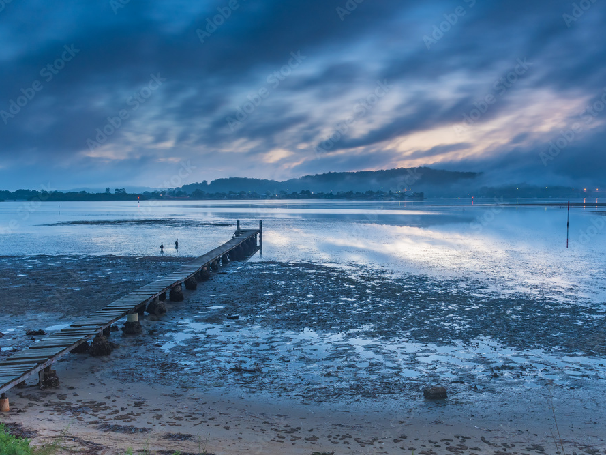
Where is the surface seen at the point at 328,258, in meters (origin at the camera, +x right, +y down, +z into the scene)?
(1.55, 1.84, 27.40)

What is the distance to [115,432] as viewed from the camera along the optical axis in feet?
22.7

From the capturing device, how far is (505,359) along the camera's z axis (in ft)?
33.7

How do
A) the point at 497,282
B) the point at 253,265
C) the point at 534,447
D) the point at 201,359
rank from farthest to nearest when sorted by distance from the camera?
the point at 253,265, the point at 497,282, the point at 201,359, the point at 534,447

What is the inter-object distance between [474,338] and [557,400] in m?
3.52

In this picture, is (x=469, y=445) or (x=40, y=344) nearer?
(x=469, y=445)

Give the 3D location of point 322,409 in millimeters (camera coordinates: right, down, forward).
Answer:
(333, 3181, 7990)

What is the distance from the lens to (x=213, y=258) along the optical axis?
2392cm

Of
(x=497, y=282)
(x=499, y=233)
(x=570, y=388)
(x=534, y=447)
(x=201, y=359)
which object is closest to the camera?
(x=534, y=447)

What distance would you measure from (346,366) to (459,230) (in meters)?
40.9

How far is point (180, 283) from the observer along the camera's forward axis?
57.1ft

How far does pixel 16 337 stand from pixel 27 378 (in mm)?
3975

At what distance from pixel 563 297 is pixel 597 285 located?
11.2 feet

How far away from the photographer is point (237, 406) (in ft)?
26.4

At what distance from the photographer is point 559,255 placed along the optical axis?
90.7 ft

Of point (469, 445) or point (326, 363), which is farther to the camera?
point (326, 363)

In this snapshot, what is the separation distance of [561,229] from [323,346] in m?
45.5

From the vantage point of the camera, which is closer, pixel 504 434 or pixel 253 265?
pixel 504 434

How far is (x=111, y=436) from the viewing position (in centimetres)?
673

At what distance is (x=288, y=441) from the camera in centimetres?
684

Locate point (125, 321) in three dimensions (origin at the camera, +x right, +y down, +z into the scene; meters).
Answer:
(-5.33, 2.82, 13.74)

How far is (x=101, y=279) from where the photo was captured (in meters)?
20.6

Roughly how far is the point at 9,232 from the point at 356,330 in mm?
48822
